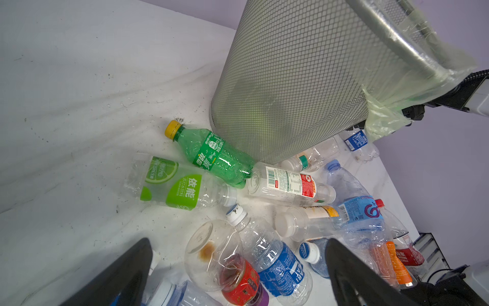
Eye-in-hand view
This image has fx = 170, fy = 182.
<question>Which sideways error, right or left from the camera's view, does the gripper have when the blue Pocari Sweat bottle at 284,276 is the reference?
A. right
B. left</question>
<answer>B</answer>
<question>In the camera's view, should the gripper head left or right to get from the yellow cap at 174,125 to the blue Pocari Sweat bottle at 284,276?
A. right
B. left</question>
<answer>A</answer>
